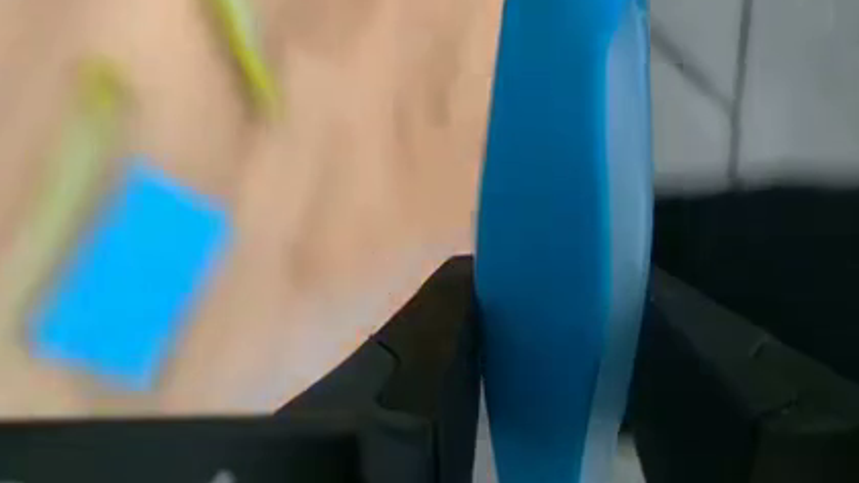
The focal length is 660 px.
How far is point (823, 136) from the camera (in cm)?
303.7
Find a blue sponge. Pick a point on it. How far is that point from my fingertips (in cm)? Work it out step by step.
Where the fingertips would meet: at (553, 291), depth ≈ 11.0 cm
Blue sponge: at (125, 293), depth ≈ 35.2 cm
Forward = object depth - fingertip depth = 35.2 - 11.0 = 24.2 cm
Right of the fingertips ≈ -20.6 cm
Down from the fingertips ≈ 4.4 cm
Straight-line distance = √(forward² + right² + down²) = √(24.2² + (-20.6)² + 4.4²) = 32.1 cm
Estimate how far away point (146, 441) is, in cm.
3.4
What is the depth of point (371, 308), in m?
0.472
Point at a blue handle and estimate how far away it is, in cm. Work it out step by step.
Position in the image: (565, 170)
Edges: (486, 168), (651, 180)
Size in pixels = √((651 - 486)² + (180 - 168)²) = 165 px
Actual size ≈ 2.1 cm
Depth = focal length · actual size / size in pixels = 660 · 2.1 / 165 = 8.4 cm
